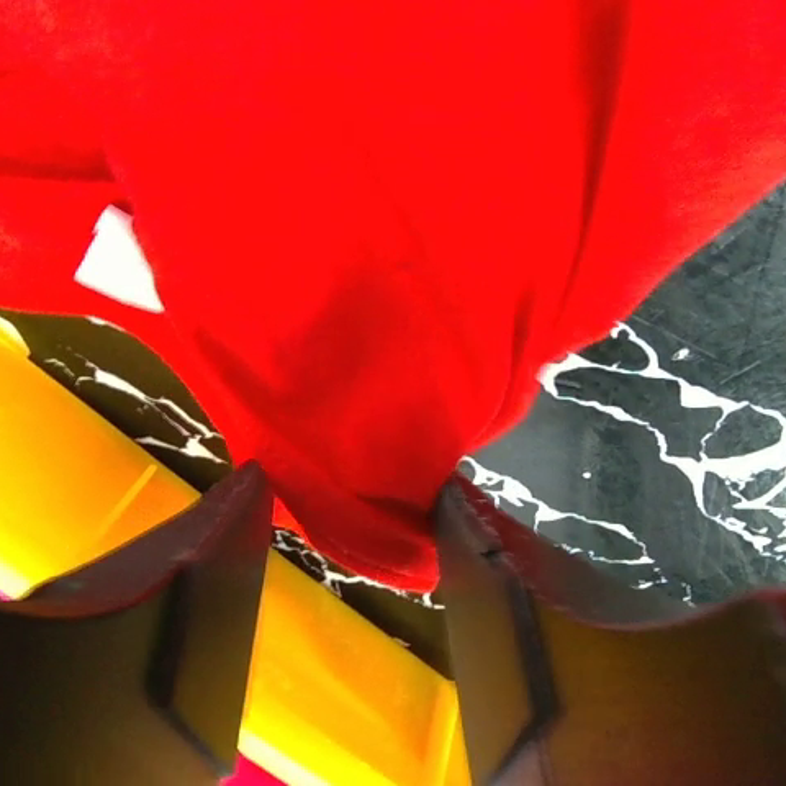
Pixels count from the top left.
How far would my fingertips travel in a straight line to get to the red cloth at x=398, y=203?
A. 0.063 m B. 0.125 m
A.

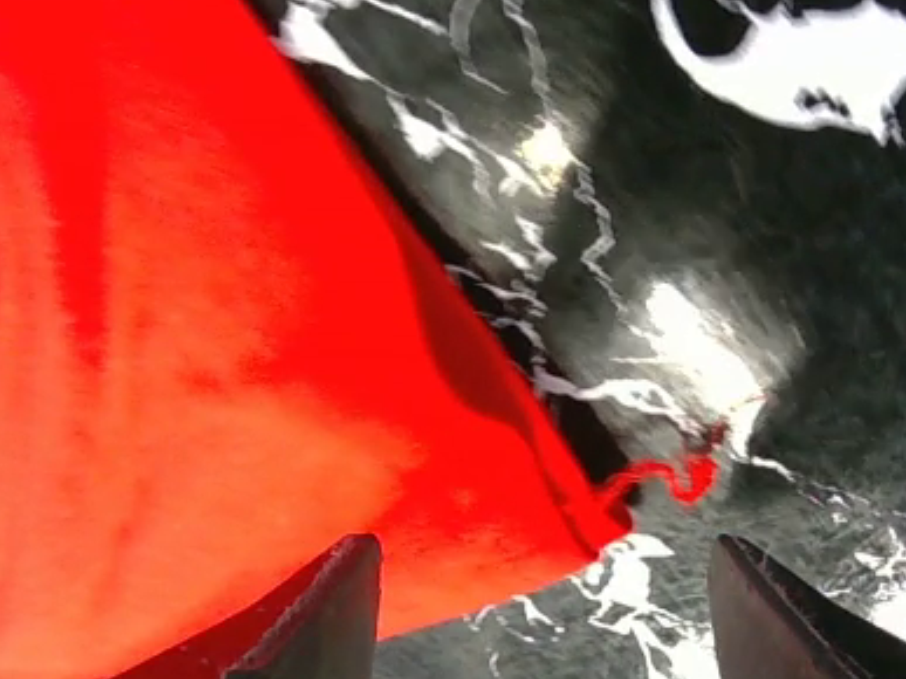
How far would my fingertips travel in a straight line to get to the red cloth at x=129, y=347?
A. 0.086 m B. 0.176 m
A.

